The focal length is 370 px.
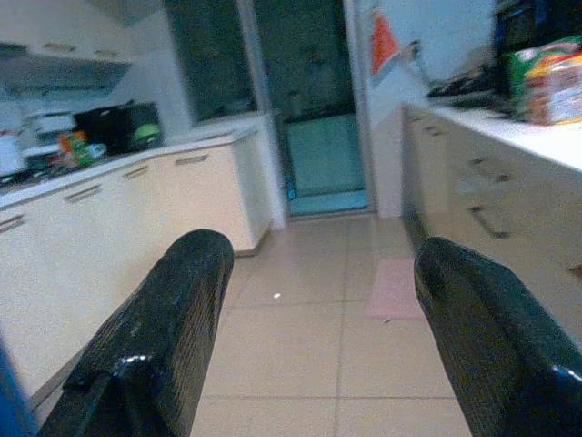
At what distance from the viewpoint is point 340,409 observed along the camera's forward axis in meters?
1.013

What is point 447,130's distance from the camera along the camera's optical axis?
108.9cm

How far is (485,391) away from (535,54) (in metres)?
0.950

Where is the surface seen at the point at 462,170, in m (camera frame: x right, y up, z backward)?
(0.457, 0.130, -1.002)

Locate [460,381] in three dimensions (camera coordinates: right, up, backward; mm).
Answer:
(37, -36, -81)

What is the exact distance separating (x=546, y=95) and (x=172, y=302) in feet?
2.923

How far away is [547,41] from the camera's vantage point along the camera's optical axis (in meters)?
0.847

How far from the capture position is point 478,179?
2.921 feet

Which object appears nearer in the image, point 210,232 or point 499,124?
point 210,232

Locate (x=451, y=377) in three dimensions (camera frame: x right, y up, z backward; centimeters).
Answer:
(3.7, -3.7, -8.6)

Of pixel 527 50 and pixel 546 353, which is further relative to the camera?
pixel 527 50

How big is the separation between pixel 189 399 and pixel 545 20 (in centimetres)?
107.9

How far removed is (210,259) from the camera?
8.5 cm

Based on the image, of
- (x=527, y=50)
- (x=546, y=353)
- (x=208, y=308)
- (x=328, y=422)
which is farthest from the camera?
(x=328, y=422)

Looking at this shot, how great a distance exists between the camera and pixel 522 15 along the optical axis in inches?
34.95

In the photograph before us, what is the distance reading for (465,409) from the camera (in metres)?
0.078

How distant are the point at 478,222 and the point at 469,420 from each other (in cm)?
96.3

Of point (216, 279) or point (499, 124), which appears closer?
point (216, 279)

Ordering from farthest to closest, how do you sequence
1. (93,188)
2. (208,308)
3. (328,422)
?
(93,188) → (328,422) → (208,308)

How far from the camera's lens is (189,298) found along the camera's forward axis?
70 millimetres

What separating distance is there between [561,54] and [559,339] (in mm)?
953

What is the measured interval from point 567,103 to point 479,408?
0.872 m

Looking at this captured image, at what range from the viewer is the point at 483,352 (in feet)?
0.233
